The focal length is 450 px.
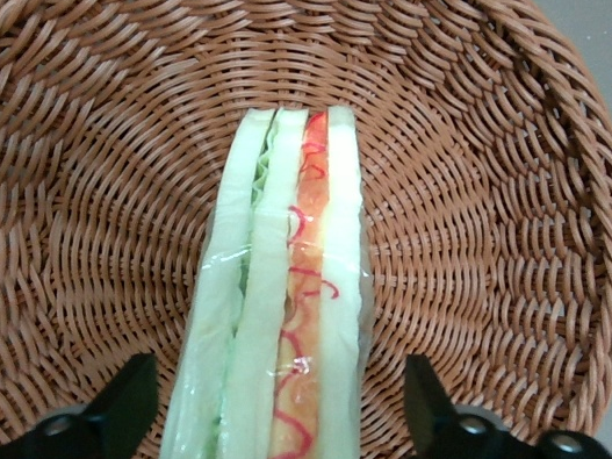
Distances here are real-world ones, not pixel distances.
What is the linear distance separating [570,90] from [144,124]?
0.589ft

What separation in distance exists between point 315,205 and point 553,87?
0.339 ft

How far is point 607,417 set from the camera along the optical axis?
0.809ft

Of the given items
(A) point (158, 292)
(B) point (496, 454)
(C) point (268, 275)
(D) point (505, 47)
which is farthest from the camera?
(A) point (158, 292)

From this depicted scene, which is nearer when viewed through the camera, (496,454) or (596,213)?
(496,454)

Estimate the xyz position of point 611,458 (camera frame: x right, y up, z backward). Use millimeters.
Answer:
(64, -48, -94)

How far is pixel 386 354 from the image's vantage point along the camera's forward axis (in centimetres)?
22.0

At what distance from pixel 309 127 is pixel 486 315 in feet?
0.424

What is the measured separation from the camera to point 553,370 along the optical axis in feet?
0.637

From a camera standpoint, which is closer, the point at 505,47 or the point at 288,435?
the point at 288,435

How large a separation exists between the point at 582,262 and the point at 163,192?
188mm

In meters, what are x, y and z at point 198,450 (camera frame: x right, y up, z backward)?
(-0.026, -0.053, -0.110)

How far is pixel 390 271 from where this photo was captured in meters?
0.215

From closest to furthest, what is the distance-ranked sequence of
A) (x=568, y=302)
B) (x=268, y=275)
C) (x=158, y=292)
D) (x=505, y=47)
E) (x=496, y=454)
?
(x=496, y=454), (x=268, y=275), (x=505, y=47), (x=568, y=302), (x=158, y=292)

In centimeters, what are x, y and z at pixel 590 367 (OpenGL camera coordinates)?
(11.6, -5.6, -18.1)

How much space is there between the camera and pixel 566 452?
0.309 feet

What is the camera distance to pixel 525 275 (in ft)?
0.680

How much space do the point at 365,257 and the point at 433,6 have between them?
10.6cm

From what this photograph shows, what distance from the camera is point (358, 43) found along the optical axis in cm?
20.3

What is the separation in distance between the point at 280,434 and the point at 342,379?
0.022 m

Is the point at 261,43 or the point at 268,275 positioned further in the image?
the point at 261,43

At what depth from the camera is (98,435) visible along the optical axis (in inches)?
4.52

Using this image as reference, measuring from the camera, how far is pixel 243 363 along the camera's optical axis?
121 millimetres
